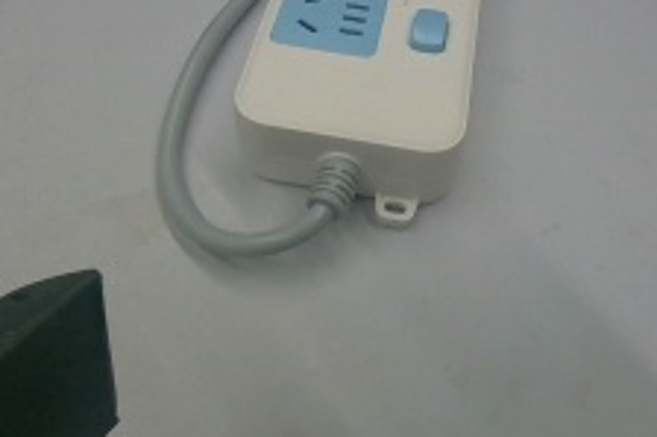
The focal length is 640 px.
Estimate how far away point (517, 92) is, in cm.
23.5
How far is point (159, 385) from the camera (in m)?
0.17
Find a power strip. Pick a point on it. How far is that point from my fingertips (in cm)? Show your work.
Where the fingertips would meet: pixel (413, 288), depth ≈ 11.2 cm
Power strip: pixel (356, 71), depth ≈ 19.5 cm
Ahead = object depth - fingertip depth = 19.5 - 11.2 = 8.3 cm
Right of the fingertips ≈ -1.1 cm
Down from the fingertips ≈ -6.1 cm
Distance = √(ahead² + right² + down²) = √(8.3² + (-1.1)² + (-6.1)²) = 10.4 cm
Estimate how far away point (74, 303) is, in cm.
7.9
